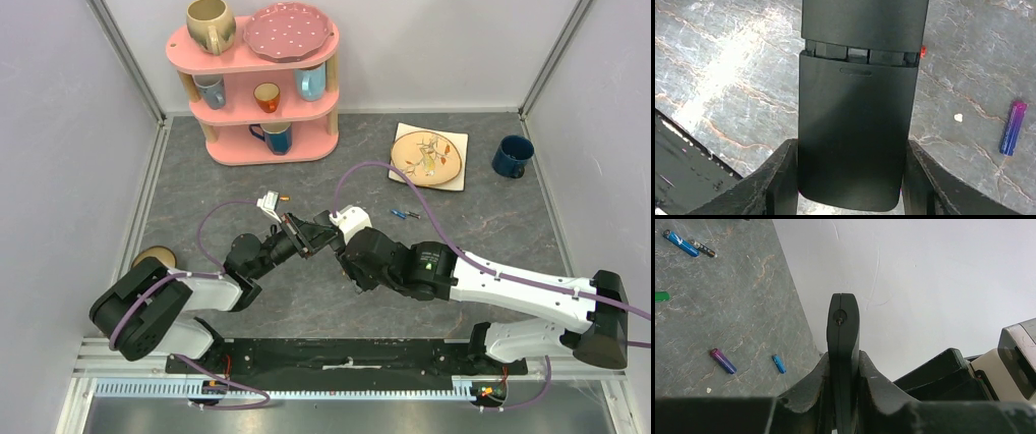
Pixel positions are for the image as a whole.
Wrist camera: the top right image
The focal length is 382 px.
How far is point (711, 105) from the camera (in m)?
0.304
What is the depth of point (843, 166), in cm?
13.4
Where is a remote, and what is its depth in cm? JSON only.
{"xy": [857, 91], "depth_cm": 12.3}
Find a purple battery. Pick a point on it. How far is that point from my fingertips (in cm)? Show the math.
Where the fingertips would meet: at (849, 148), depth ≈ 14.9 cm
Purple battery: at (1013, 126), depth ≈ 29.6 cm
Forward = object depth − fingertip depth = 29.6 − 14.9 = 14.7 cm
Right of the fingertips ≈ 12.5 cm
Down from the fingertips ≈ 0.1 cm
Distance = √(forward² + right² + down²) = √(14.7² + 12.5² + 0.1²) = 19.3 cm
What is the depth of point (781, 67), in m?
0.300
